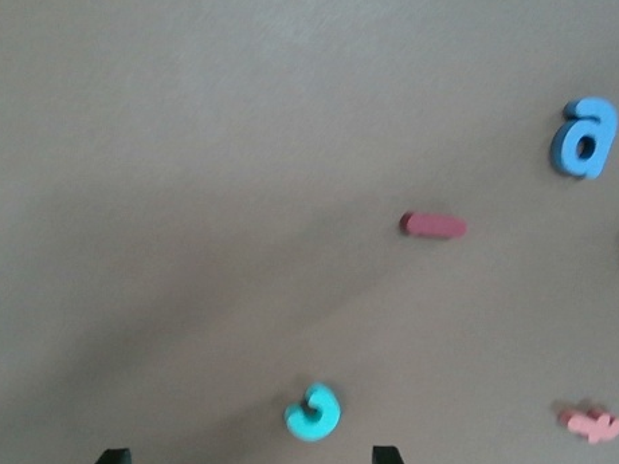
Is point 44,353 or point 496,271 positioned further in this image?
point 496,271

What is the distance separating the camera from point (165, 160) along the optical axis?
0.698 ft

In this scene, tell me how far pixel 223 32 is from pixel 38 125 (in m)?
0.081

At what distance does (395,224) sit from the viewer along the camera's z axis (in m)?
0.238

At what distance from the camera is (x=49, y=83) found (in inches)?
7.83

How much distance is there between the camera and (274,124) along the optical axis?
219 millimetres

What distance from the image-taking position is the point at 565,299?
10.41 inches

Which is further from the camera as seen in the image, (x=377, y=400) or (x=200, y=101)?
(x=377, y=400)

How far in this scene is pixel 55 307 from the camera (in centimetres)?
21.4

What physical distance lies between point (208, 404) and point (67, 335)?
70 millimetres

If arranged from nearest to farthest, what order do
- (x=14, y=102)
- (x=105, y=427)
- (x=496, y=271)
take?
1. (x=14, y=102)
2. (x=105, y=427)
3. (x=496, y=271)

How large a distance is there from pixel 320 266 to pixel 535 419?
0.488ft

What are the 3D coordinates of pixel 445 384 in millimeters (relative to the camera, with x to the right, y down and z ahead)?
(68, 77, 260)

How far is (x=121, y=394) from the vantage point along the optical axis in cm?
22.7

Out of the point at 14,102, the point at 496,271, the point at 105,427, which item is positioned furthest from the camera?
the point at 496,271

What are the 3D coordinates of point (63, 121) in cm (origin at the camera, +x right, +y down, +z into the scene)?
(-9.6, -4.3, 20.2)

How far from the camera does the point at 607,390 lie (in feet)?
0.921

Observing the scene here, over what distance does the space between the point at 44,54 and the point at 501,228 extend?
0.683ft

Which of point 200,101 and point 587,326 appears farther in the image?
point 587,326

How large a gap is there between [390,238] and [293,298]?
0.052m

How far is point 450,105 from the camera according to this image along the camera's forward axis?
0.765ft

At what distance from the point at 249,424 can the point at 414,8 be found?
19.8 centimetres

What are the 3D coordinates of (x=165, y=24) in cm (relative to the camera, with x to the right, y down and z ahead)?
(-5.6, -8.0, 20.4)
